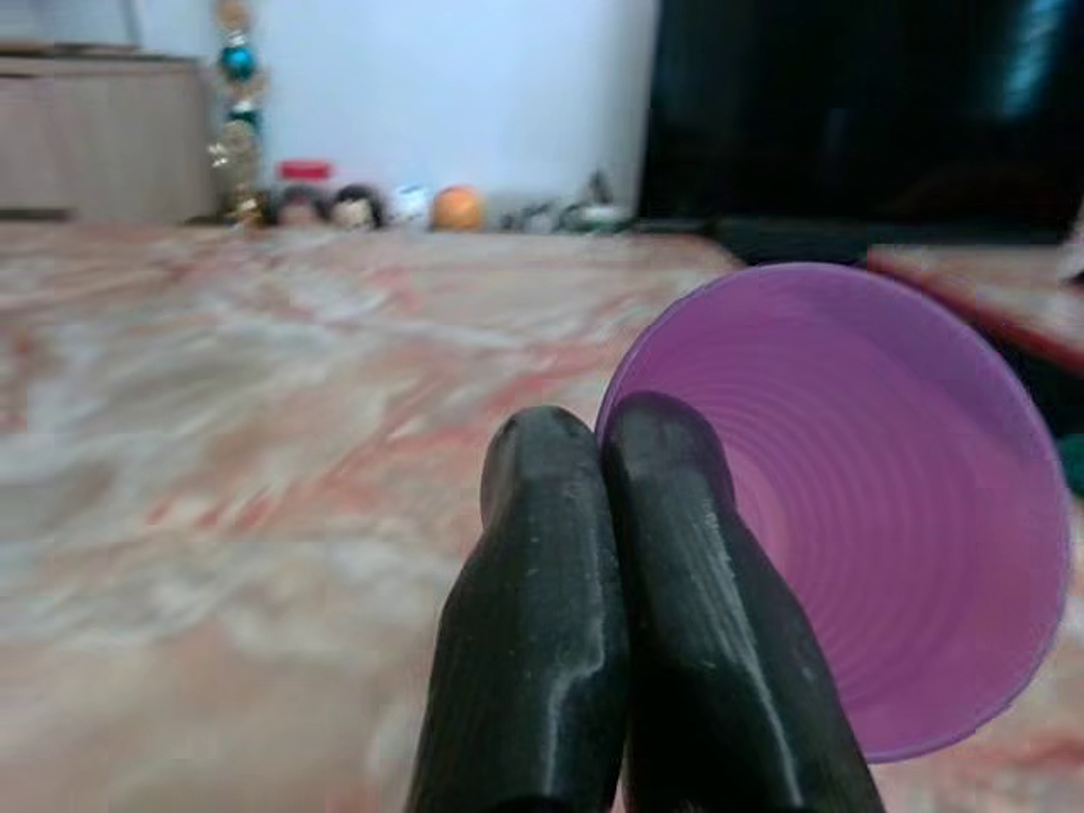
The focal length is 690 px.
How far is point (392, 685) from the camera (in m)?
0.225
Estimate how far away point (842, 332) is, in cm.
12.7
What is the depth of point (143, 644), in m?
0.235
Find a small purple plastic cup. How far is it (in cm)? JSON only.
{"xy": [901, 486], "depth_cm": 13.3}
